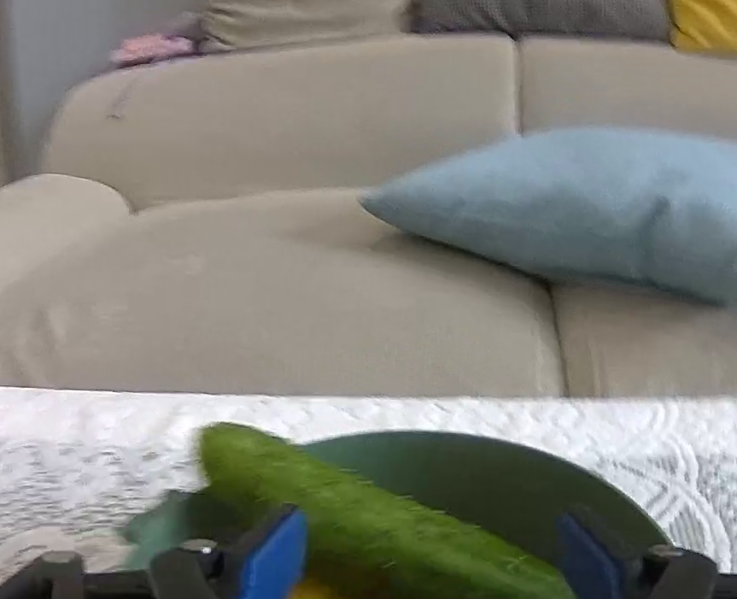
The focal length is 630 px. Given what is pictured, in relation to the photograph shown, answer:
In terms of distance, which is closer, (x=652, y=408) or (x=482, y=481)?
(x=482, y=481)

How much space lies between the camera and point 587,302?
0.60 metres

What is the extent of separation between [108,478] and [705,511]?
1.229 feet

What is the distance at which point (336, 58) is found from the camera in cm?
115.0

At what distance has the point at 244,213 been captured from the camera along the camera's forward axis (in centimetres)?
92.2

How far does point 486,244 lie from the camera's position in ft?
2.17

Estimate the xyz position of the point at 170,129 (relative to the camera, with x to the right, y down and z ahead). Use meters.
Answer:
(-0.394, -0.340, 1.200)

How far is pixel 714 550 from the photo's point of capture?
0.926ft

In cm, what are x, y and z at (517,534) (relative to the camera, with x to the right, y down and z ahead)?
(6.2, 9.9, 25.3)

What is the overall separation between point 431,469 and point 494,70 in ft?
3.23

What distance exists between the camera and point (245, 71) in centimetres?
117.9

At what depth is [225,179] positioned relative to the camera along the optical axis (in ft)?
3.88

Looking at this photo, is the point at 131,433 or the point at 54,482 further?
the point at 131,433

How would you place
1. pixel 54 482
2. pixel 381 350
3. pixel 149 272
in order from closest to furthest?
1. pixel 54 482
2. pixel 381 350
3. pixel 149 272

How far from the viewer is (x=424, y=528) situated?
0.685 ft

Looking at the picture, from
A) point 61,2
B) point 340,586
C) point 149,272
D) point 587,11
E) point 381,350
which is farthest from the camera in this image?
point 61,2

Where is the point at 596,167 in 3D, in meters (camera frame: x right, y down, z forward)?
(0.226, -0.136, 0.608)

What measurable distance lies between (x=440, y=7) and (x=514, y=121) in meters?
0.28

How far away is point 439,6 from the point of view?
1.14 m

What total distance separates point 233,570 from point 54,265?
86.7 cm

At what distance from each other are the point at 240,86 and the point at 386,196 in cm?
61.6

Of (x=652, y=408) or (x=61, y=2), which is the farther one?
(x=61, y=2)

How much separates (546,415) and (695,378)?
15.7cm
